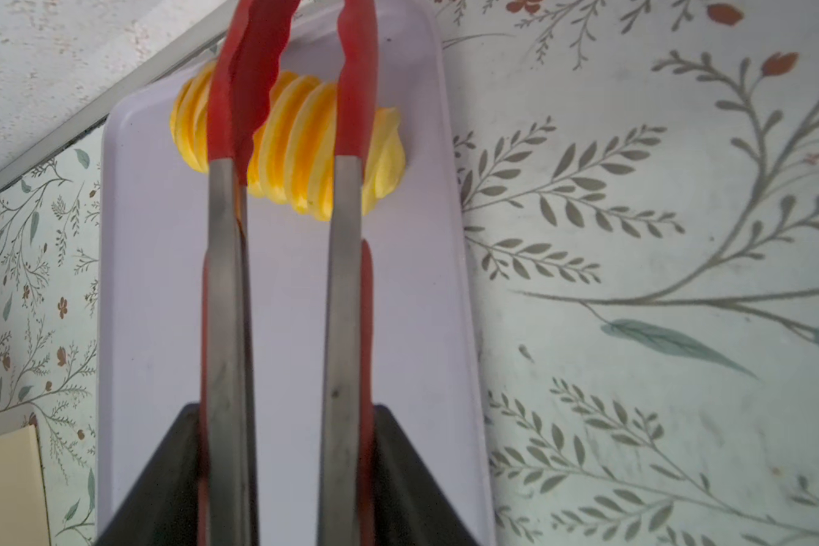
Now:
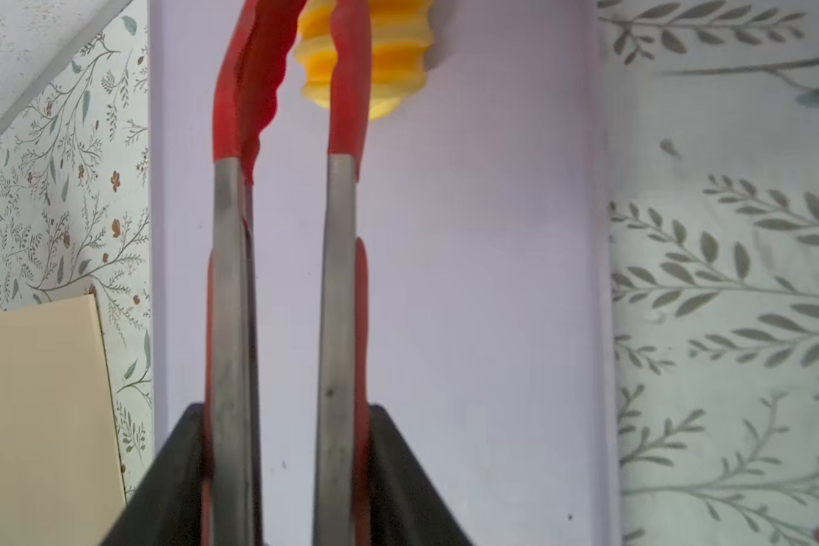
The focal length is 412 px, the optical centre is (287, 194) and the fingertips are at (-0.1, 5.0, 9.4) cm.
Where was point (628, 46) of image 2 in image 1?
[491, 266]
